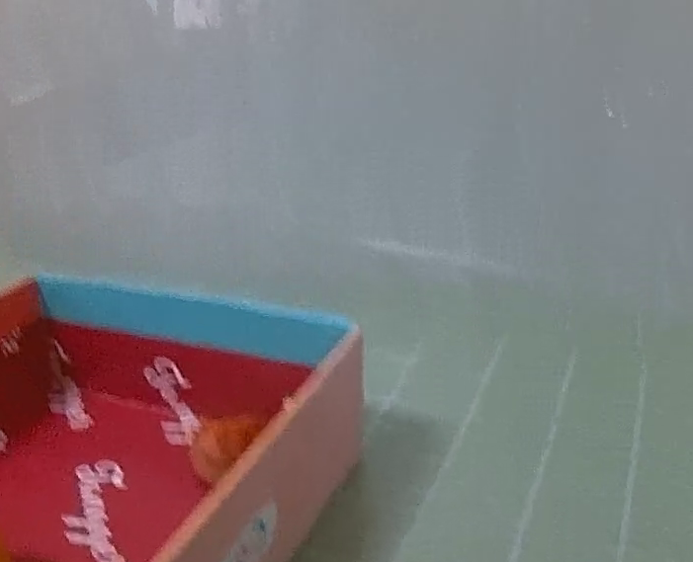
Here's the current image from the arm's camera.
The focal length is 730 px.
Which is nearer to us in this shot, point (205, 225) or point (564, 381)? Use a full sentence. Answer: Measured from the camera, the closer of point (205, 225) and point (564, 381) is point (564, 381).
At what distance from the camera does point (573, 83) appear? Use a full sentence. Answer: Point (573, 83) is at a depth of 375 mm.
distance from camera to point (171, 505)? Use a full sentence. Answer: The camera sees point (171, 505) at a depth of 255 mm.
